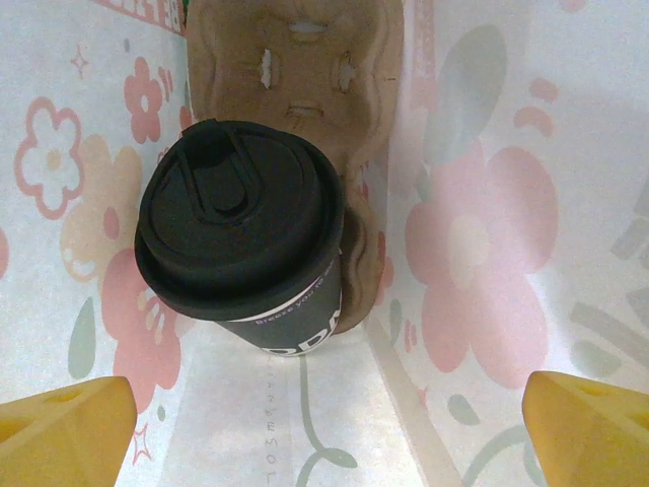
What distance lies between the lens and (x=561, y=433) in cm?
8.1

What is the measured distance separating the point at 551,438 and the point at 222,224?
0.373ft

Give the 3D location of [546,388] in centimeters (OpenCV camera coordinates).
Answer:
(4.8, 3.1, 8.5)

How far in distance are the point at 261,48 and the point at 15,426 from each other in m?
0.221

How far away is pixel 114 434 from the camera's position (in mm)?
86

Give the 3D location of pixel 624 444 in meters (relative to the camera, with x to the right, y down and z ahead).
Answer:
(0.049, 0.033, 0.064)

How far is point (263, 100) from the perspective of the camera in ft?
0.802

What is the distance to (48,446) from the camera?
0.067 m

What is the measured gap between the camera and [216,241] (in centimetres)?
13.9

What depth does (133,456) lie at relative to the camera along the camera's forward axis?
15.6cm

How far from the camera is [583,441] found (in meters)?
0.074

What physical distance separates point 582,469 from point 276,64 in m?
0.236

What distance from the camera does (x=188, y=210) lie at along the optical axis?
5.66 inches

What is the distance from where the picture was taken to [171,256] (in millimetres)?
136

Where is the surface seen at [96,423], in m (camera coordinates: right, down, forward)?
(-0.047, 0.037, 0.080)
